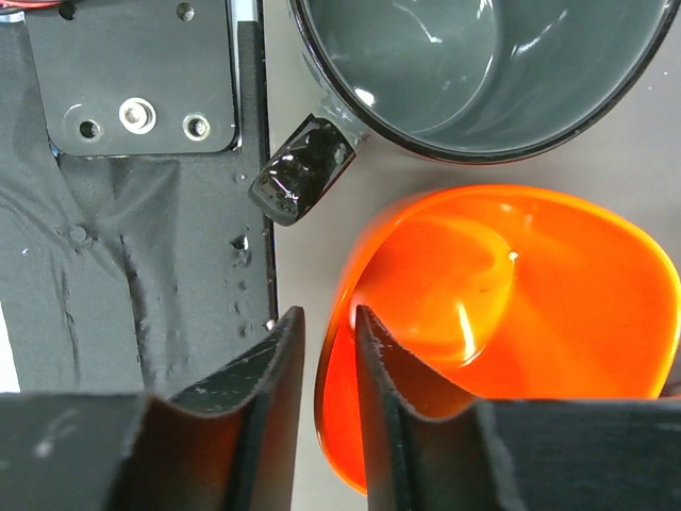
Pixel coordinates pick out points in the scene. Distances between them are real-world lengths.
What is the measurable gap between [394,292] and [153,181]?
0.115m

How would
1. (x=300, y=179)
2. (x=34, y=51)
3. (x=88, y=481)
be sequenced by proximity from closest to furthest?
(x=88, y=481)
(x=300, y=179)
(x=34, y=51)

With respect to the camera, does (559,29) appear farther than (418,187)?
No

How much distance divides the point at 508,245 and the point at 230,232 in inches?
4.95

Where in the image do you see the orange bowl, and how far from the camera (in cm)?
(500, 309), 20.1 cm

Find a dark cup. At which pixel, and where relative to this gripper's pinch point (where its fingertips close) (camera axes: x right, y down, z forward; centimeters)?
(426, 53), offset (3.8, -10.2, 1.6)

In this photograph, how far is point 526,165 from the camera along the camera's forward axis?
188mm

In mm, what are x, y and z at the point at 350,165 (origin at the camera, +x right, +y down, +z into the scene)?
(4, -40, 179)

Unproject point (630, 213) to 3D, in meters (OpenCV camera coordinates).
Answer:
(0.140, -0.022, 0.199)

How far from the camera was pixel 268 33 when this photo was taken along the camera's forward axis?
164 mm

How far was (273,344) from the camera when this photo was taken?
4.14 inches

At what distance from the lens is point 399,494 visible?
65 mm

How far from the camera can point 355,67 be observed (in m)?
0.164

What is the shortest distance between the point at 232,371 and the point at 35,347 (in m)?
0.145

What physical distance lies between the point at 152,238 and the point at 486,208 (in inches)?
5.57

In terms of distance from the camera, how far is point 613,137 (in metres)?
0.188

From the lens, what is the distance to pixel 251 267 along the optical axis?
0.187 metres

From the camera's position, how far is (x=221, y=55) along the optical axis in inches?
6.11

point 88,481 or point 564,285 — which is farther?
point 564,285
